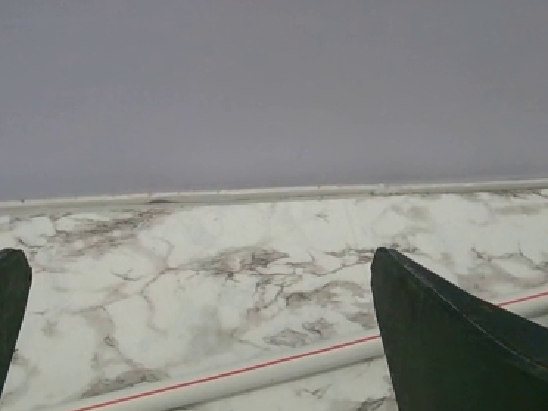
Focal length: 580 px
- Which is nearest the camera out of the surface at (371, 208) and the surface at (195, 103)?
(A) the surface at (371, 208)
(B) the surface at (195, 103)
- (B)
- Depth-wise, the surface at (544, 28) or the surface at (432, 176): which comes first?
(A) the surface at (432, 176)
(B) the surface at (544, 28)
- (B)
- What's the spatial distance between the surface at (544, 28) and the surface at (195, 103)?
(A) 33.2 cm
(B) 267.0 cm
(C) 66.5 cm
(D) 133.2 cm
- (A)
